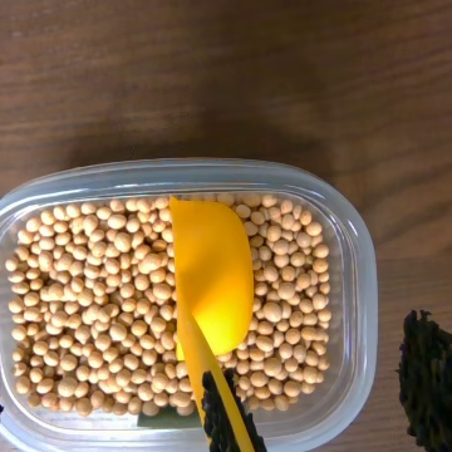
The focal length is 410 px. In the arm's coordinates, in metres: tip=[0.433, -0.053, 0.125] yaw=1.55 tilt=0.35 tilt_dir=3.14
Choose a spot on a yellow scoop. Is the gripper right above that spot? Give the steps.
Yellow scoop: at (211, 244)
Where the gripper would land: (185, 314)
Gap right in the picture ≈ 0.010 m
Gap up in the picture ≈ 0.023 m
Picture right, in the arm's axes = (cos(yaw), sin(yaw)) = (cos(1.55), sin(1.55)) = (0.021, 1.000)
Picture up, in the arm's axes = (-sin(yaw), cos(yaw)) = (-1.000, 0.021)
Move = gap right · picture right + gap up · picture up = 0.010 · (0.021, 1.000) + 0.023 · (-1.000, 0.021) = (-0.023, 0.010) m
Goal = tip + move = (0.433, -0.053) + (-0.023, 0.010) = (0.410, -0.043) m
Distance to move = √((-0.023)² + 0.010²) = 0.025 m
Lined up (within 0.02 m)? 0.025 ≥ 0.02, so no
